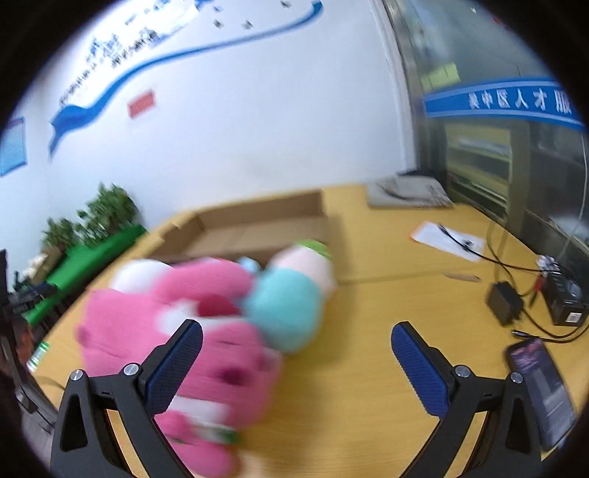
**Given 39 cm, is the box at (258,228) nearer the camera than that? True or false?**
False.

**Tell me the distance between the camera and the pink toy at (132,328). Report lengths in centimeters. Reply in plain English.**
The camera is 19.1 cm from the pink toy at (132,328).

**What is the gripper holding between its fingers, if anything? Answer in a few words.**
Nothing, the gripper is open

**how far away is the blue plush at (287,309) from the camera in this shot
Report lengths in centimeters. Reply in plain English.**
Around 22.8 cm.

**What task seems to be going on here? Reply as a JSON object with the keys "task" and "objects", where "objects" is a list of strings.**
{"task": "picking up soft toys, possibly to put them in the cardboard box", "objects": ["plush toys", "cardboard box"]}

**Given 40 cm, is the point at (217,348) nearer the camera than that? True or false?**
True.

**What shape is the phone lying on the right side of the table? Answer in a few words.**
A flat rectangle with rounded corners

